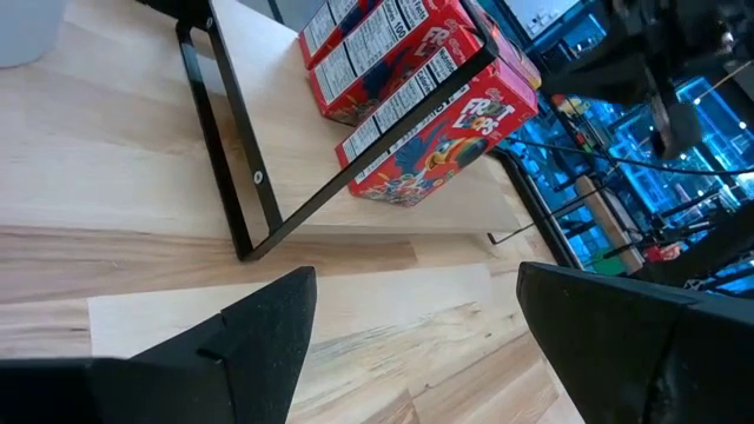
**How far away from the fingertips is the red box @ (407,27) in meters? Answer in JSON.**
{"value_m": 0.175}

